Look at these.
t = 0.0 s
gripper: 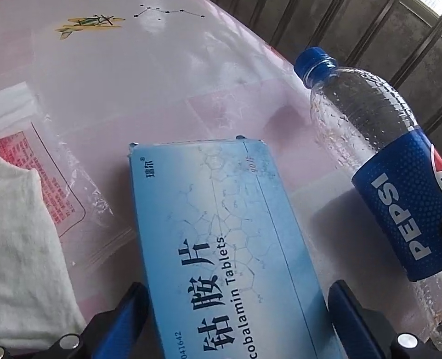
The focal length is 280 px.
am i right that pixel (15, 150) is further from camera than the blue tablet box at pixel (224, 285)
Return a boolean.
True
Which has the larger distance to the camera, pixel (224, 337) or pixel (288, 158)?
Pixel (288, 158).
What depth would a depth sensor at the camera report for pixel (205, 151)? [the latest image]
Approximately 133 mm.
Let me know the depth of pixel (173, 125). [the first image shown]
Approximately 183 mm.
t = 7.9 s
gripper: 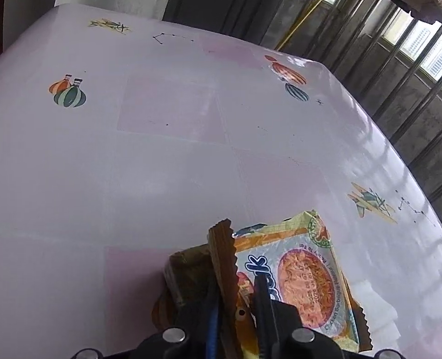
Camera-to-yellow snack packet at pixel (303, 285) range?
Approximately 132 mm.
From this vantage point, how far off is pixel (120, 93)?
Approximately 251 mm.
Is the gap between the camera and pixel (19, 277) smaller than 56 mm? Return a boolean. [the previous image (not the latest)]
False
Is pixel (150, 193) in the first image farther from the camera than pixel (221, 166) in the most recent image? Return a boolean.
False
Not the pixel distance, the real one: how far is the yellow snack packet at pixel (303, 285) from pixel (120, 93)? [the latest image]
Approximately 229 mm.
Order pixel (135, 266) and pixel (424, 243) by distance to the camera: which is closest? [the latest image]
Pixel (135, 266).
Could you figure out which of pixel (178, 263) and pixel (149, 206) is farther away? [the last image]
Pixel (149, 206).
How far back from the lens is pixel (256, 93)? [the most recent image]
Approximately 347 mm.
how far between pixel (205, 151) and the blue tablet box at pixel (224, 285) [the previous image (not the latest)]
Approximately 63 mm.
